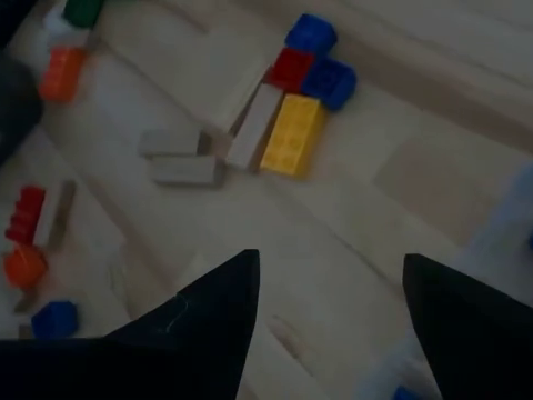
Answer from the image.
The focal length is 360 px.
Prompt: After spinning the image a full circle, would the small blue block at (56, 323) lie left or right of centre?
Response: left

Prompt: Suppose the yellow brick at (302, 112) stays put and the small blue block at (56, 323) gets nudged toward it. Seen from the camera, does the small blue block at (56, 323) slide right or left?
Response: right

